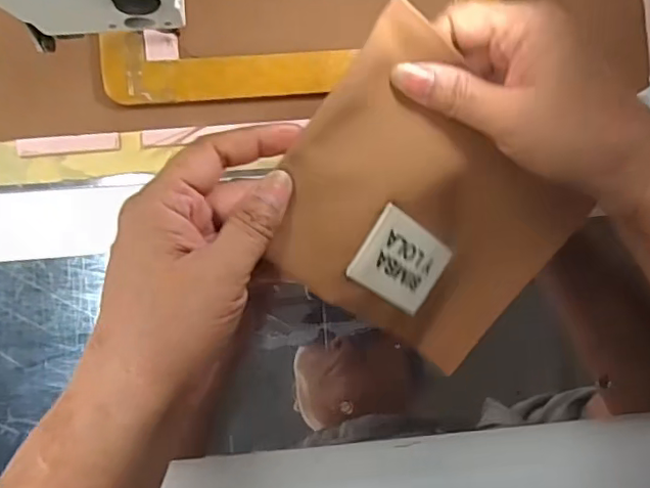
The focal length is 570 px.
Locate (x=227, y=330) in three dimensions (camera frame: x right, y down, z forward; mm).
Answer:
(-39, 36, 236)

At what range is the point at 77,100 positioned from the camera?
34.8 cm

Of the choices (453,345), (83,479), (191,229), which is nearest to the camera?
(83,479)

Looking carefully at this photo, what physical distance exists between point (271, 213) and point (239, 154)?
32mm

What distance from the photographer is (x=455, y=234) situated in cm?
30.8

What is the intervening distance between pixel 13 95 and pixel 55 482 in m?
0.234

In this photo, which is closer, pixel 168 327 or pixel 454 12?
pixel 168 327

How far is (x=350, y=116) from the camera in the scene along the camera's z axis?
0.270 m

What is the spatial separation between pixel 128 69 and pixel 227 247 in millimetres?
161

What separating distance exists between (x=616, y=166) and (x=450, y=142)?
0.078 meters

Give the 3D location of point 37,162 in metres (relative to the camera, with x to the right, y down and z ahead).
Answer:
(-0.167, -0.047, 0.347)

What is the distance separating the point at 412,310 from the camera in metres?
0.311

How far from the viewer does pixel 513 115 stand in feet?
0.838

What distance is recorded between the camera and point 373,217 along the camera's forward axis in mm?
279

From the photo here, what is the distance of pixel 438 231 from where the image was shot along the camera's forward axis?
302mm

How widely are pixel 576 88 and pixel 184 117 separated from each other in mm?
216

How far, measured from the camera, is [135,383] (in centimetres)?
21.8

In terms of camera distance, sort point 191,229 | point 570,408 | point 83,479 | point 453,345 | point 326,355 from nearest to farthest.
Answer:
point 83,479, point 191,229, point 453,345, point 570,408, point 326,355

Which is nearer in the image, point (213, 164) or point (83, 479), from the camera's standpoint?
point (83, 479)

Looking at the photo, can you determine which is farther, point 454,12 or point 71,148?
point 71,148

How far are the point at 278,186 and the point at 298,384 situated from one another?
510mm

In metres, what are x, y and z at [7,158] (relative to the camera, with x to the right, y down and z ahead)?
(-0.184, -0.050, 0.348)

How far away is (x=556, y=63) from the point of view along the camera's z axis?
0.245 metres
